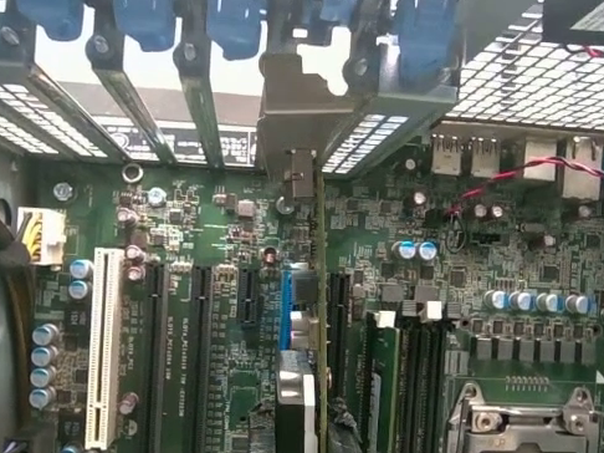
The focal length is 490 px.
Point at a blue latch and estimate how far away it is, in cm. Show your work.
Position in the image: (240, 10)
Edge pixels: (208, 15), (261, 17)
Apparent size = sqrt((261 - 208)^2 + (17 - 15)^2) = 53 px
Physical size ≈ 1.2 cm
Distance = focal length * physical size / apparent size = 490 * 1.2 / 53 = 11.1 cm
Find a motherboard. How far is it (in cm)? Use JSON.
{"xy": [228, 285], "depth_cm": 22.4}
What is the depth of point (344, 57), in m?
0.118
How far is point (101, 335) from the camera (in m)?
0.208
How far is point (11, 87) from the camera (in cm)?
12.7
